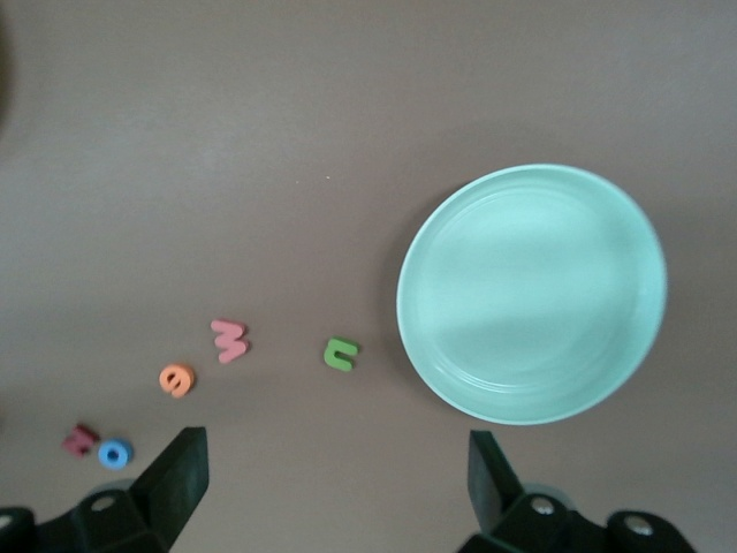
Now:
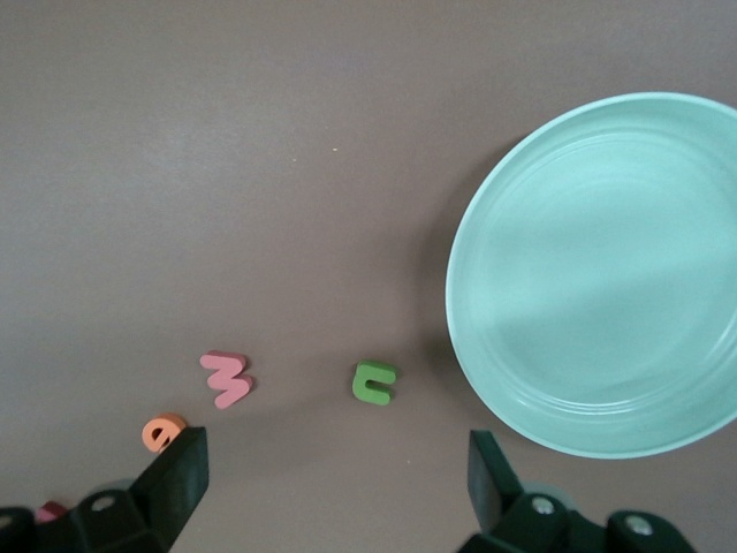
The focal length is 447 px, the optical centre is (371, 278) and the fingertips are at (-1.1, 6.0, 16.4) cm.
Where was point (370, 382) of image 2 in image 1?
[338, 353]
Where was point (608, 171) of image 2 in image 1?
[525, 215]
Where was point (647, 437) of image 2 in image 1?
[541, 410]
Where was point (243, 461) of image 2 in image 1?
[236, 405]
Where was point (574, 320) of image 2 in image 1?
[493, 323]
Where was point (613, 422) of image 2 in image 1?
[517, 398]
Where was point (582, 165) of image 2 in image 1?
[506, 209]
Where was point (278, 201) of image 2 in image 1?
[281, 210]
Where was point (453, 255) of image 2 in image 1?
[404, 266]
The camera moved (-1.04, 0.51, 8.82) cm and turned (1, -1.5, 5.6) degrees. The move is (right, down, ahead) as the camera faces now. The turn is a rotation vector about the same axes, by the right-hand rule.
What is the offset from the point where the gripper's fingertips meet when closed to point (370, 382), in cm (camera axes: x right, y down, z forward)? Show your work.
In image 1: (338, 353)
Lens distortion: small
Corrected for the turn = (338, 353) rotated by (-1, 1.5, -5.6) degrees = (358, 363)
Parallax in y = 363 - 382 = -19 px
Pixels from centre = 363 - 278 = 85 px
Depth = (focal length * move down - pixels from centre * move ahead) / parallax = (447 * 0.51 - 85 * 8.82) / (-19) = (227.97 - 749.7) / (-19) = -521.73 / (-19) = 27.5 cm
Right of the camera = (x - centre x) * depth / focal length = (370 - 371) * 27.5 / 447 = -0.1 cm
Down from the camera = (y - centre y) * depth / focal length = (382 - 278) * 27.5 / 447 = 6.4 cm
From the fingertips = (right, down, depth) - fingertips = (-0.1, 6.4, 27.5) - (-1.1, 6.0, 16.4) = (1.0, 0.4, 11.1) cm
Between the fingers? no
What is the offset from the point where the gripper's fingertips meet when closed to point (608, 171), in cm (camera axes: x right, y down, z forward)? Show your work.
In image 1: (525, 215)
Lens distortion: small
Corrected for the turn = (525, 215) rotated by (-1, 1.5, -5.6) degrees = (531, 207)
Parallax in x = 531 - 608 = -77 px
Pixels from centre = 531 - 371 = 160 px
Depth = (focal length * move right - pixels from centre * move ahead) / parallax = (447 * (-1.04) - 160 * 8.82) / (-77) = (-464.88 - 1411.2) / (-77) = -1876.08 / (-77) = 24.4 cm
Right of the camera: about 13.1 cm
Down from the camera: about -5.9 cm
From the fingertips = (right, down, depth) - fingertips = (13.1, -5.9, 24.4) - (-1.1, 6.0, 16.4) = (14.2, -11.9, 8.0) cm
Between the fingers? no
